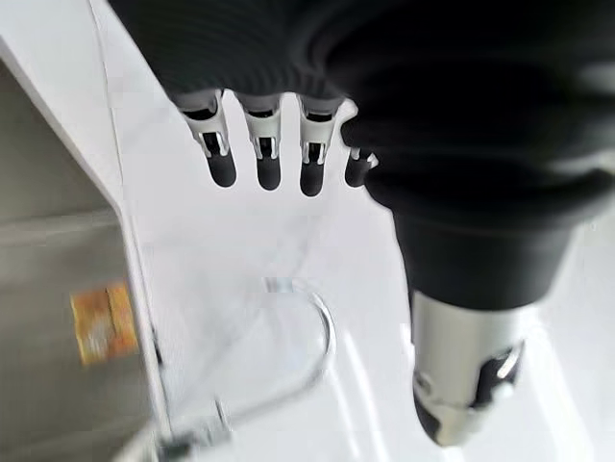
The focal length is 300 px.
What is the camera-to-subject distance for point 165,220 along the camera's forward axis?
0.638 metres

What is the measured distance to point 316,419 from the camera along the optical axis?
23.85 inches

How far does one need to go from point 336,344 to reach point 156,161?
22.48 inches

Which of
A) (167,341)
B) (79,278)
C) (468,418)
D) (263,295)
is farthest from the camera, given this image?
(263,295)

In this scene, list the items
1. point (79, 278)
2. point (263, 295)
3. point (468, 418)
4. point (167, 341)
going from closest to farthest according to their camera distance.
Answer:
point (468, 418) < point (79, 278) < point (167, 341) < point (263, 295)

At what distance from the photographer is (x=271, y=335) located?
0.627 metres

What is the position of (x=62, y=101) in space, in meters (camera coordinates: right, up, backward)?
(-0.339, 0.201, -0.405)

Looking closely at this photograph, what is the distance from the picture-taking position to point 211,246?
64.8 cm

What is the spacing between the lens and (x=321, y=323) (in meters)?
0.662

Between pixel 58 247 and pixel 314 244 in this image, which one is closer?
pixel 58 247

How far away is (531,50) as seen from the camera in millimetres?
42

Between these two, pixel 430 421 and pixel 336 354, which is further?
pixel 336 354

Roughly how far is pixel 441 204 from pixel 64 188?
545 mm

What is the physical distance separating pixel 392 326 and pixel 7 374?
0.674m

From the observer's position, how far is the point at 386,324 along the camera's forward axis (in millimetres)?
701

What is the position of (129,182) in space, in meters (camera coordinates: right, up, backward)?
(-0.392, 0.144, -0.642)

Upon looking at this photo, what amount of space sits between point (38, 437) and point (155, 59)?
54.0cm

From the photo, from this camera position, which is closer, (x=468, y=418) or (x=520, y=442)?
(x=468, y=418)

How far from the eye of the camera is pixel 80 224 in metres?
0.495

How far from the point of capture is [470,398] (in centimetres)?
7.4

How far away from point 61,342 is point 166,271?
205 mm

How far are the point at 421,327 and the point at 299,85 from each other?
7.0 cm

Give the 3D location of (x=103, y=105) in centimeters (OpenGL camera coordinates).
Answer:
(-46.3, 31.9, -66.4)
